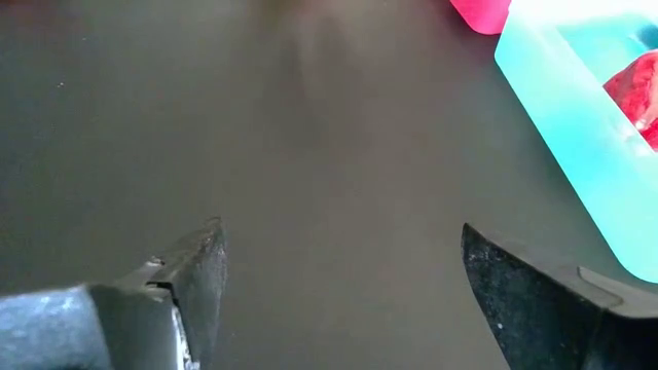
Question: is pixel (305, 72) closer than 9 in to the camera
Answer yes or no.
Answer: No

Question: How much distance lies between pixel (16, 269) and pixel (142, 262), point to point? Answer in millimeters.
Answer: 77 mm

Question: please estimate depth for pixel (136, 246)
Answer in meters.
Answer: Estimated at 0.220 m.

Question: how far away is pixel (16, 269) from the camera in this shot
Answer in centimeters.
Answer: Somewhere near 21.0 cm.

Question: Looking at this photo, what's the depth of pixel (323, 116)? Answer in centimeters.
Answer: Around 28.2 cm.

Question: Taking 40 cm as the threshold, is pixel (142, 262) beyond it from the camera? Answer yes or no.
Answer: No

